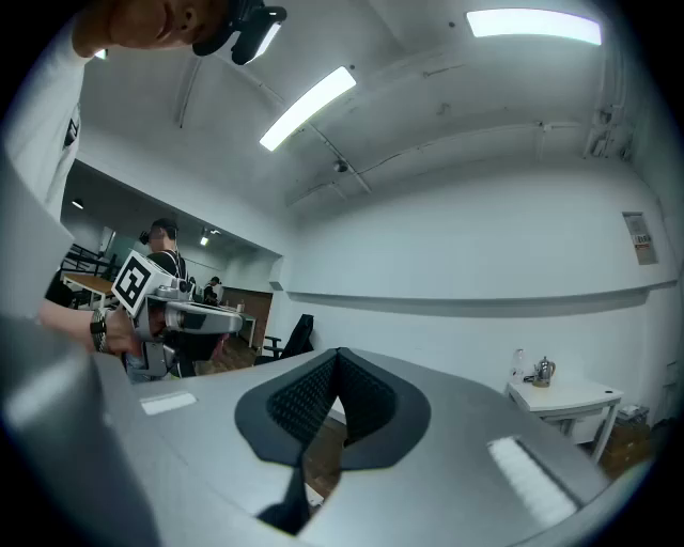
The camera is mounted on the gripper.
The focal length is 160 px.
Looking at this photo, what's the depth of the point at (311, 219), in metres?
approximately 2.996 metres
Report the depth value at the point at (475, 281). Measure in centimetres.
approximately 115.9 centimetres
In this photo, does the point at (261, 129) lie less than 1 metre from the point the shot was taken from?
no
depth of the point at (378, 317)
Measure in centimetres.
approximately 178.2 centimetres
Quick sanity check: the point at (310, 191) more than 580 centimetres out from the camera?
no
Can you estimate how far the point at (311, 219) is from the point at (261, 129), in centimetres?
approximately 172.4 centimetres
